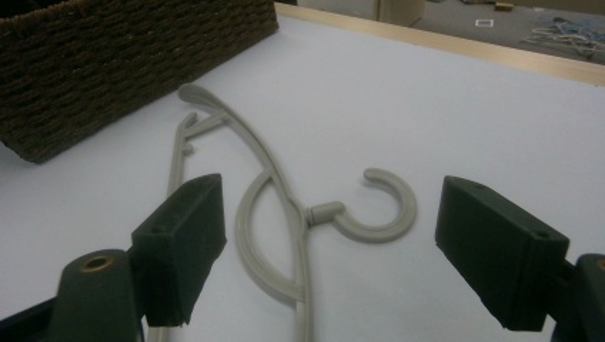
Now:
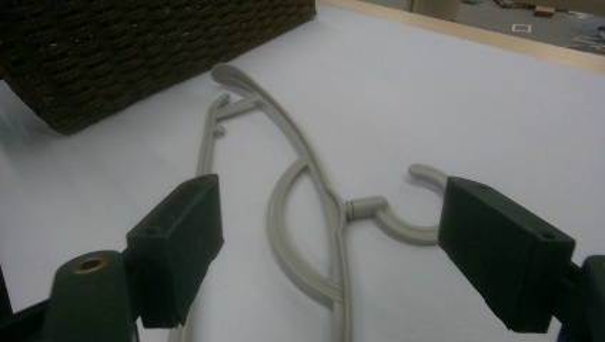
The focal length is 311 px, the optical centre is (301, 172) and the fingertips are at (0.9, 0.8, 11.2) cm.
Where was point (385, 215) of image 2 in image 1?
[343, 218]
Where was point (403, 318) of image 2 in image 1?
[360, 311]
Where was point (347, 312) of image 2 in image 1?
[309, 310]
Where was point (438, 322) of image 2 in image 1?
[392, 312]
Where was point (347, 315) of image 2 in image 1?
[308, 313]
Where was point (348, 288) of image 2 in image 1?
[310, 288]
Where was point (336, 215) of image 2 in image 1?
[297, 222]
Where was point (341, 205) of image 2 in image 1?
[302, 212]
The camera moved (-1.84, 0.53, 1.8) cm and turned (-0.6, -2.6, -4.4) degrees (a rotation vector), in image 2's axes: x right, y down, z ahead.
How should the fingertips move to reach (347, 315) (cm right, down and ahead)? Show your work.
In image 1: (308, 313)
Lens distortion: small
Without the rotation = (308, 313) rotated by (0.6, 2.6, 4.4) degrees = (311, 310)
Disparity in x = 311 - 347 = -36 px
Pixels from centre = 311 - 301 = 10 px
Depth = (focal length · move right - pixels from centre · move ahead) / disparity = (311 · (-1.84) - 10 · 1.8) / (-36) = (-572.24 - 18) / (-36) = -590.24 / (-36) = 16.4 cm
Right of the camera = (x - centre x) · depth / focal length = (347 - 301) · 16.4 / 311 = 2.4 cm
Down from the camera = (y - centre y) · depth / focal length = (315 - 172) · 16.4 / 311 = 7.5 cm
Offset = (right, down, depth) - fingertips = (2.4, 7.5, 16.4) - (0.9, 0.8, 11.2) = (1.5, 6.7, 5.2) cm
Would the fingertips close on that exact spot? no
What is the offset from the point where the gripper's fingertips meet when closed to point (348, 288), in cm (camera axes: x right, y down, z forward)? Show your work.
In image 1: (310, 288)
Lens distortion: small
Without the rotation = (310, 288) rotated by (0.6, 2.6, 4.4) degrees = (315, 285)
Disparity in x = 315 - 348 = -33 px
Pixels from centre = 315 - 301 = 14 px
Depth = (focal length · move right - pixels from centre · move ahead) / disparity = (311 · (-1.84) - 14 · 1.8) / (-33) = (-572.24 - 25.2) / (-33) = -597.44 / (-33) = 18.1 cm
Right of the camera = (x - centre x) · depth / focal length = (348 - 301) · 18.1 / 311 = 2.7 cm
Down from the camera = (y - centre y) · depth / focal length = (288 - 172) · 18.1 / 311 = 6.8 cm
Offset = (right, down, depth) - fingertips = (2.7, 6.8, 18.1) - (0.9, 0.8, 11.2) = (1.8, 6.0, 6.9) cm
Would the fingertips close on that exact spot? no
